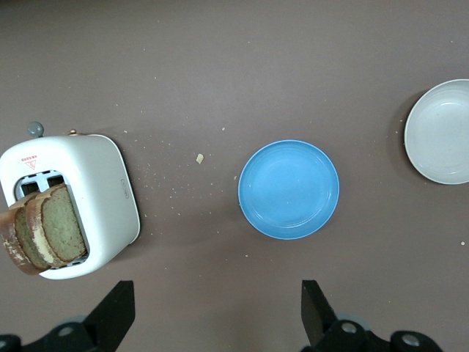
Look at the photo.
If you had to nudge the white toaster near x=85, y=161 into the gripper's reach, which direction, right or left, in the camera frame would you nudge it?
a: left
b: right

b

Suppose the image is cut down the middle and the two halves trade places. Would the white toaster near x=85, y=161 then sit in the left-hand half?
a: no
b: yes

a

